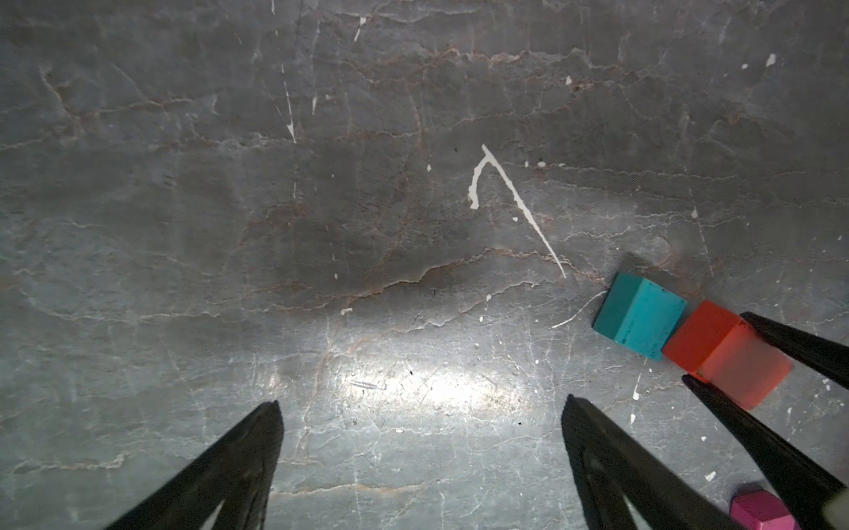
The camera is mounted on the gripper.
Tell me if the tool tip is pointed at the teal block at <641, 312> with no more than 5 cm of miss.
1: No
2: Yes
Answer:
1: No
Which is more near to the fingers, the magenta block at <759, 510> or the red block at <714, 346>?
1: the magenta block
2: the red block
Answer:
2: the red block
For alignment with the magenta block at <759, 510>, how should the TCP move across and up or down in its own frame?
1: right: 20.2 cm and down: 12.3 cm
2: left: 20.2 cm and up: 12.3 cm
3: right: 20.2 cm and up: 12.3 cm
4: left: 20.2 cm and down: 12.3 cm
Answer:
1: right: 20.2 cm and down: 12.3 cm
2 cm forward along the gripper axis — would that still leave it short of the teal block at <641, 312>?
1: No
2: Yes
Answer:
2: Yes
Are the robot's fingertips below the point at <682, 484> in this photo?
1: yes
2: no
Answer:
2: no
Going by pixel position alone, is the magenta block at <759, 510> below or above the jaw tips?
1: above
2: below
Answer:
2: below
